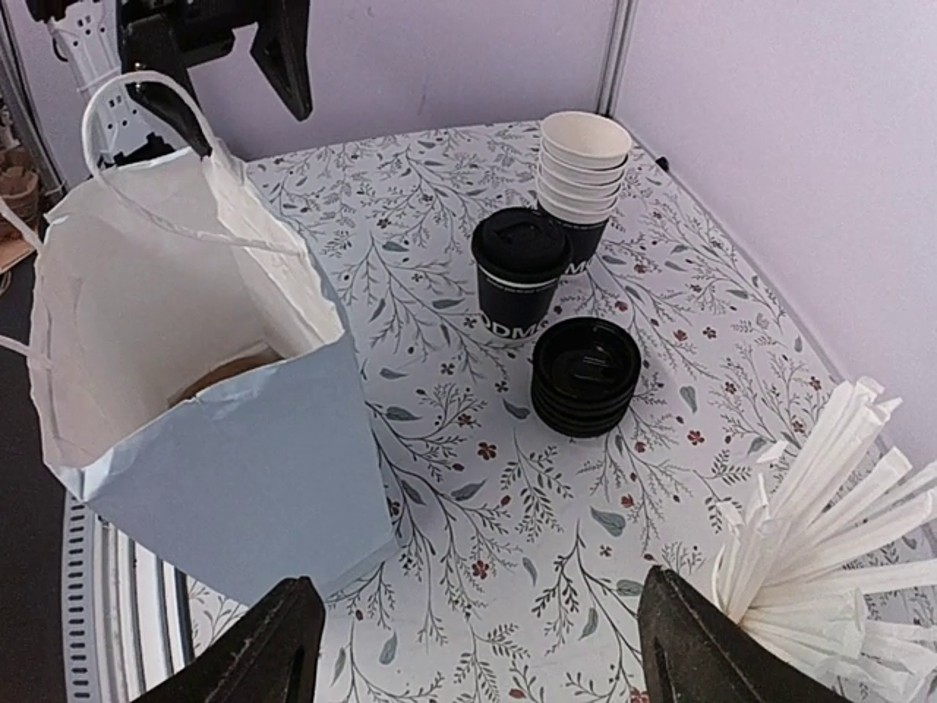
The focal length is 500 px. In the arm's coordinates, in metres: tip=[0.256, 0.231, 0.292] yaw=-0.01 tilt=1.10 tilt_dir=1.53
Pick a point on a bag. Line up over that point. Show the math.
Bag: pixel (173, 284)
Spot straight below the gripper: (456, 658)
Error right in the image ≈ -0.196 m
Error up in the image ≈ 0.204 m
Image right, in the arm's axes = (cos(yaw), sin(yaw)) = (cos(-0.01), sin(-0.01)) = (1.000, -0.010)
Image up, in the arm's axes = (-sin(yaw), cos(yaw)) = (0.010, 1.000)
Move = error right · image right + error up · image up = -0.196 · (1.000, -0.010) + 0.204 · (0.010, 1.000) = (-0.194, 0.206) m
Target = tip + move = (0.256, 0.231) + (-0.194, 0.206) = (0.062, 0.437) m
Distance to move = √((-0.194)² + 0.206²) = 0.283 m
Lined up before the move (within 0.02 m)? 0.283 ≥ 0.02, so no
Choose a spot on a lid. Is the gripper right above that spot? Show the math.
Lid: pixel (519, 245)
Spot straight below the gripper: (456, 658)
Error right in the image ≈ 0.050 m
Error up in the image ≈ 0.302 m
Image right, in the arm's axes = (cos(yaw), sin(yaw)) = (cos(-0.01), sin(-0.01)) = (1.000, -0.010)
Image up, in the arm's axes = (-sin(yaw), cos(yaw)) = (0.010, 1.000)
Move = error right · image right + error up · image up = 0.050 · (1.000, -0.010) + 0.302 · (0.010, 1.000) = (0.053, 0.301) m
Target = tip + move = (0.256, 0.231) + (0.053, 0.301) = (0.309, 0.532) m
Distance to move = √(0.053² + 0.301²) = 0.306 m
Lined up (within 0.02 m)? 0.306 ≥ 0.02, so no
